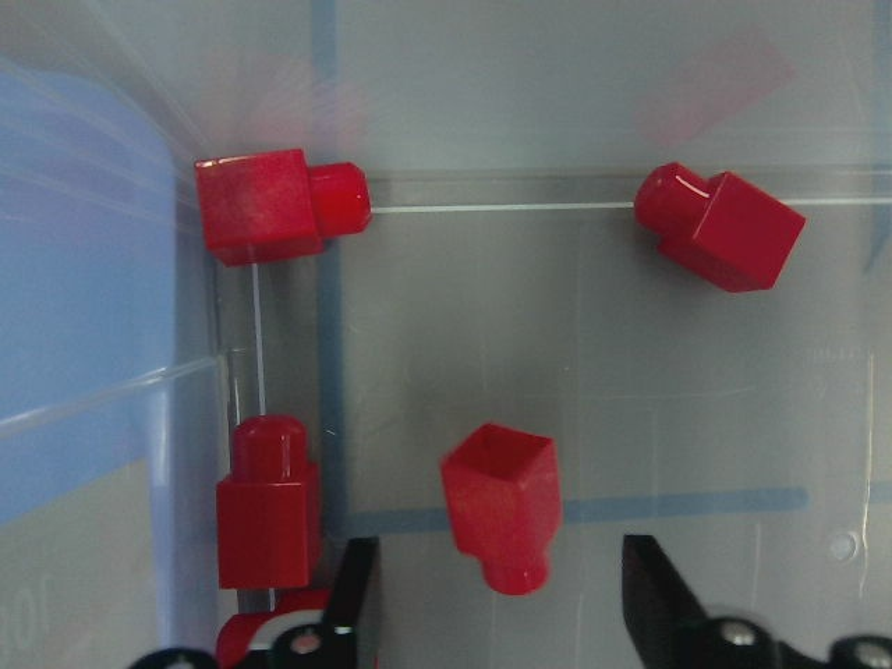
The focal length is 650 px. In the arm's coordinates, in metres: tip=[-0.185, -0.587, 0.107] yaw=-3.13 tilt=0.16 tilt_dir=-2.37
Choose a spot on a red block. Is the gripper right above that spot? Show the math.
Red block: pixel (501, 509)
Where the gripper would land: (465, 503)
Gap right in the picture ~ 0.011 m
Gap up in the picture ~ -0.001 m
Picture right, in the arm's axes = (cos(yaw), sin(yaw)) = (cos(-3.13), sin(-3.13)) = (-1.000, -0.012)
Picture up, in the arm's axes = (-sin(yaw), cos(yaw)) = (0.012, -1.000)
Move = gap right * picture right + gap up * picture up = 0.011 * (-1.000, -0.012) + (-0.001) * (0.012, -1.000) = (-0.011, 0.001) m
Target = tip + move = (-0.185, -0.587) + (-0.011, 0.001) = (-0.196, -0.586) m
Length of the move = sqrt((-0.011)**2 + 0.001**2) = 0.011 m
Lined up (within 0.02 m)? 0.011 < 0.02, so yes
